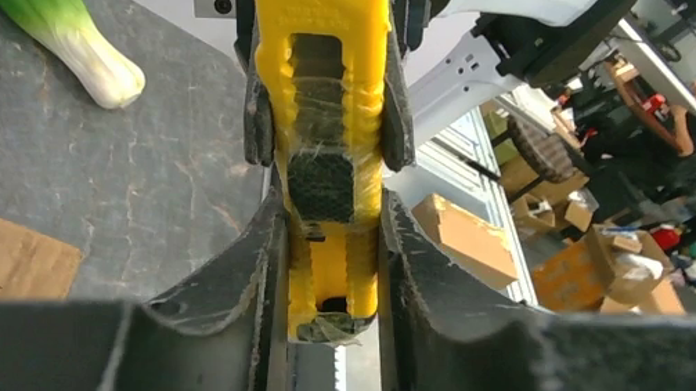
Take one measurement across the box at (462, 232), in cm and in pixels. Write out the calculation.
Actual span ≈ 19.5 cm
Opposite edges: (421, 201), (517, 273)
Span in the image = sqrt((517 - 421)^2 + (273 - 201)^2) = 120 px
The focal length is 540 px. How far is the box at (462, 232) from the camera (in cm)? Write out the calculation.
Depth = focal length * actual span / span in the image = 540 * 19.5 / 120 = 87.8 cm
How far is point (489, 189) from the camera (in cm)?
115.2
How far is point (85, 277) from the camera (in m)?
0.484
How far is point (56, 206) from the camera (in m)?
0.506
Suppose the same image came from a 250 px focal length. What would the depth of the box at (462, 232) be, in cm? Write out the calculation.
Depth = focal length * actual span / span in the image = 250 * 19.5 / 120 = 40.6 cm
